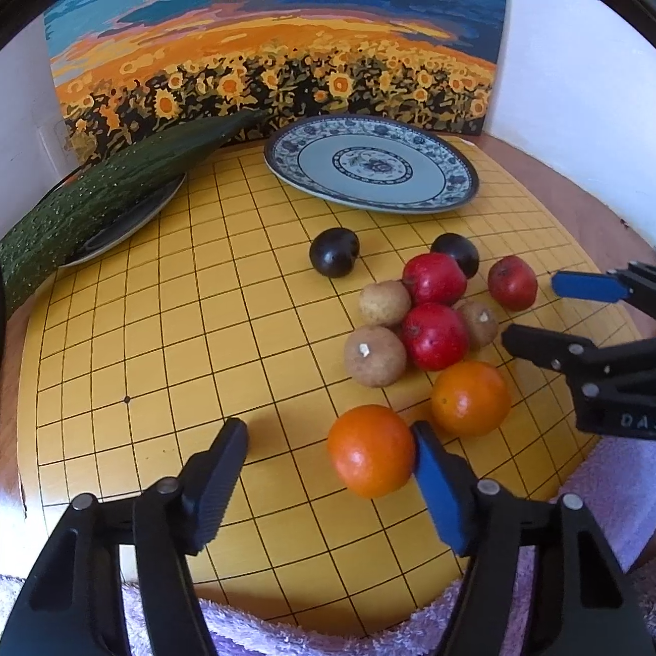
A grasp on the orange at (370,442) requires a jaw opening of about 28 millimetres.
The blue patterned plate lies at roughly 226 millimetres from the camera.
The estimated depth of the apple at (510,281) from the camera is 143 millimetres.
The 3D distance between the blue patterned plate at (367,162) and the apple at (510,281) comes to 158 millimetres.
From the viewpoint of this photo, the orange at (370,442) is 96 millimetres away.
